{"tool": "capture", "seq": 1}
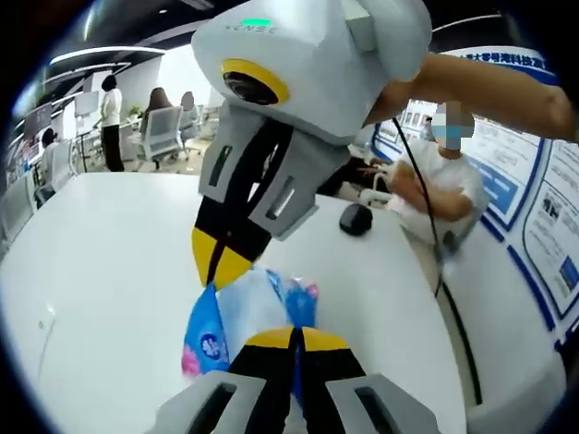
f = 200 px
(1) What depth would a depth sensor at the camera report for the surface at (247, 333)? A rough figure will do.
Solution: 0.12 metres
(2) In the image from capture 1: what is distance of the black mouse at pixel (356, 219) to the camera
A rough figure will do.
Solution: 0.35 metres
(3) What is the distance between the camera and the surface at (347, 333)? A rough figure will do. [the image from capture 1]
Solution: 0.18 metres
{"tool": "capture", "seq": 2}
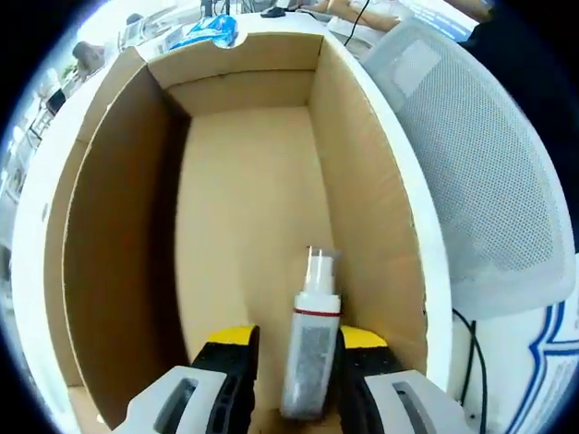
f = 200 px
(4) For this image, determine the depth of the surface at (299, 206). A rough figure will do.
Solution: 0.15 metres
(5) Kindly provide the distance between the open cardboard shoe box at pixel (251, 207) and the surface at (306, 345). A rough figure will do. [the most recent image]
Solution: 0.10 metres
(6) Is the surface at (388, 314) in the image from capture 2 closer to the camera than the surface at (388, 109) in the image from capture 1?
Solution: yes
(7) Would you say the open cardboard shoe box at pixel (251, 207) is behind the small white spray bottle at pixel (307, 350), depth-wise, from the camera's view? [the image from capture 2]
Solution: yes
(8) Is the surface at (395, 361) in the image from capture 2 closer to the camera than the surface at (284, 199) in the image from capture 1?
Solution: yes
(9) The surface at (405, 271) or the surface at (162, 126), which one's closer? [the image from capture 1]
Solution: the surface at (405, 271)
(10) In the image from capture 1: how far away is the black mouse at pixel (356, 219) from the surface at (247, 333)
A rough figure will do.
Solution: 0.29 metres
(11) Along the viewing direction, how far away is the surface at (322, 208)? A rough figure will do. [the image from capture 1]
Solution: 0.41 metres
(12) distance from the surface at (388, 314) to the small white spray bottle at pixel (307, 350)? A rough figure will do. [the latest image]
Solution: 0.05 metres
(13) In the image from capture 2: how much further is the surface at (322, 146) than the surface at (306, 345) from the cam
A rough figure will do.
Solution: 0.07 metres
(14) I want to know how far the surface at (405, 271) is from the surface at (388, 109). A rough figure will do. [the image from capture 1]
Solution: 0.28 metres
